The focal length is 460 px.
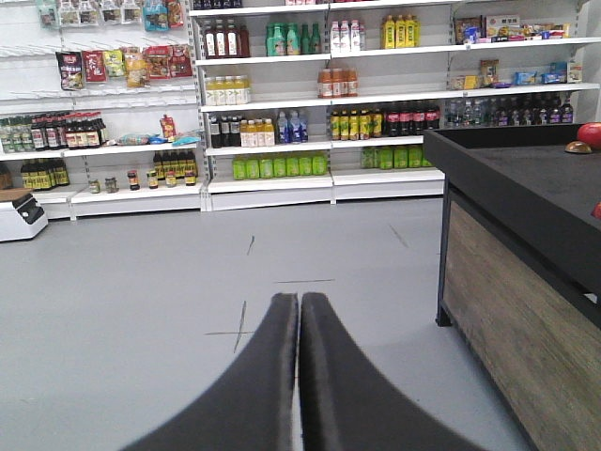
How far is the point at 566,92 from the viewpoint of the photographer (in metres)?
3.25

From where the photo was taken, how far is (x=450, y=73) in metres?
3.34

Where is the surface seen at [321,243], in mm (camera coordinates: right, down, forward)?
(133, 183, 2570)

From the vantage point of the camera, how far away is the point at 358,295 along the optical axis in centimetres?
201.2

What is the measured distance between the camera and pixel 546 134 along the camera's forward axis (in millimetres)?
1607

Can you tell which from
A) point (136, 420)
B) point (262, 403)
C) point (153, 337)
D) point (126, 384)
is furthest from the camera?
point (153, 337)

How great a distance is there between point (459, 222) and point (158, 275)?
1473 mm

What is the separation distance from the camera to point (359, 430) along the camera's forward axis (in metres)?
0.06

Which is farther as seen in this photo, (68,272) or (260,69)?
(260,69)

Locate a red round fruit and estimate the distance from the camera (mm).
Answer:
(589, 133), 1491 mm

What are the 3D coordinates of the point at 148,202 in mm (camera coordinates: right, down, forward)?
(-1019, -57, 3198)

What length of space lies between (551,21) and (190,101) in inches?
101.95

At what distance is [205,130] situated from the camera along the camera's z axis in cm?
339.0

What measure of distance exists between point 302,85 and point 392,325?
82.06 inches

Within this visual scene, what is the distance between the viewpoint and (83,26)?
316.3cm

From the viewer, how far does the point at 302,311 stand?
0.10 meters

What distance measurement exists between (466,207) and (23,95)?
3156 millimetres

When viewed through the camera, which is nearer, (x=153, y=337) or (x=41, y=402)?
(x=41, y=402)
